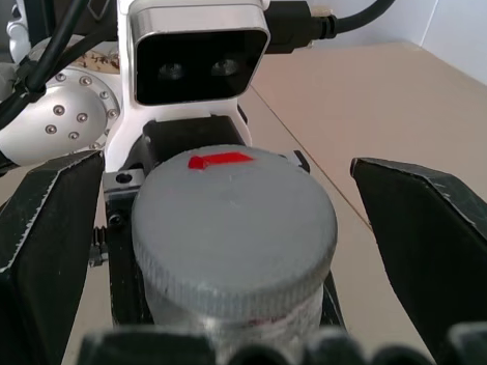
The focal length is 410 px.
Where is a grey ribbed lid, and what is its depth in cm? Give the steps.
Pixel: (234, 223)
Endpoints: (134, 233), (336, 233)
Span in the image = 336 - 134 = 202 px
Actual span ~ 4.4 cm
Depth = focal length * actual span / span in the image = 410 * 4.4 / 202 = 8.9 cm
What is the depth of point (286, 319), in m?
0.079
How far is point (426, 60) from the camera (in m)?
0.777
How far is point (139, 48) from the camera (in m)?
0.116
